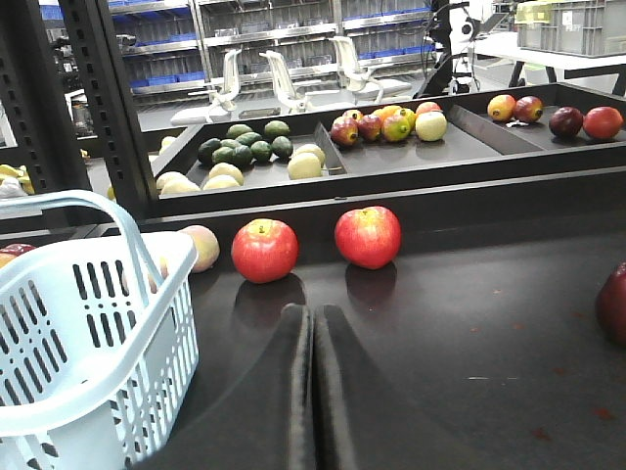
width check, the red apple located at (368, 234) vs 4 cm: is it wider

Yes.

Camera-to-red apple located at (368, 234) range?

Roughly 68.7 cm.

